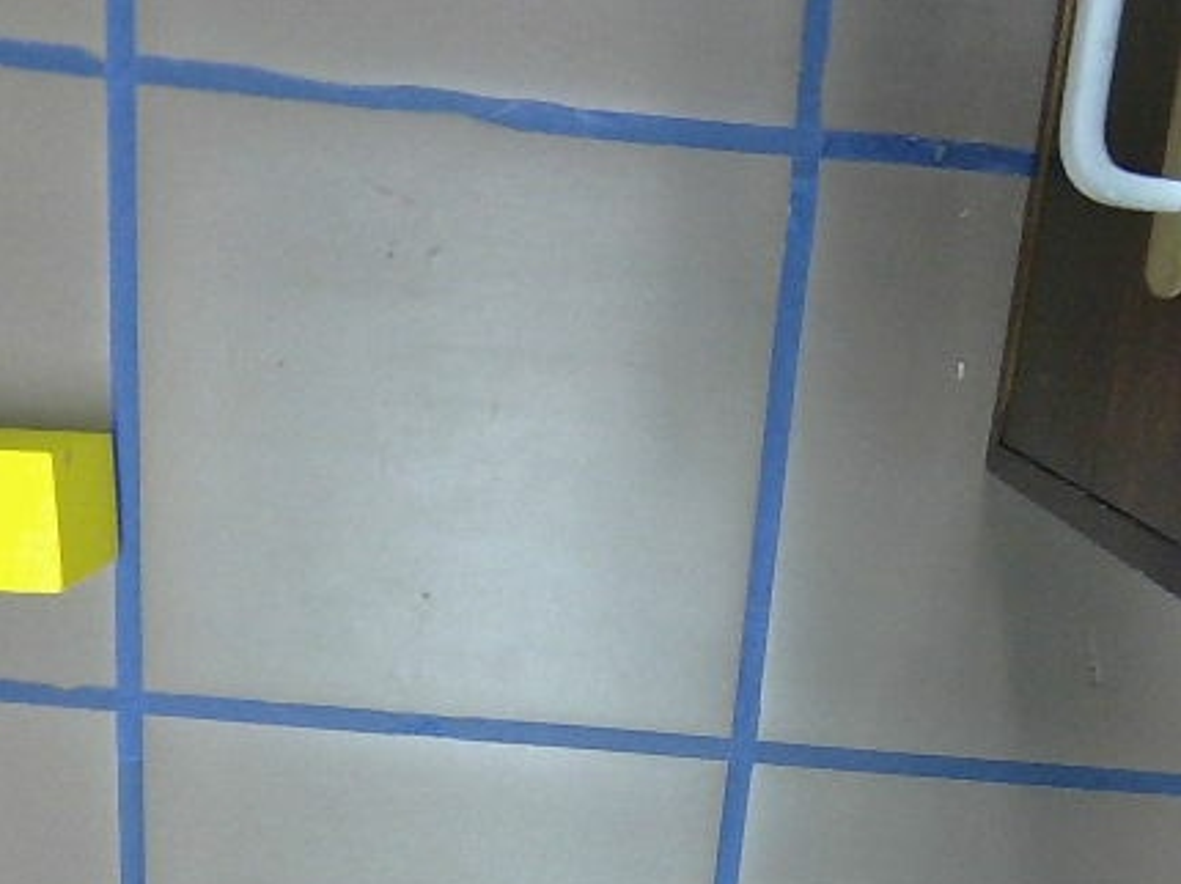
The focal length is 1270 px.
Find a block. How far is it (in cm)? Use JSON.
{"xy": [6, 506], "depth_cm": 43.9}
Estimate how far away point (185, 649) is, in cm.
49.9
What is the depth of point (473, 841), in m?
0.525
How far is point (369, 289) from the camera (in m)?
0.468
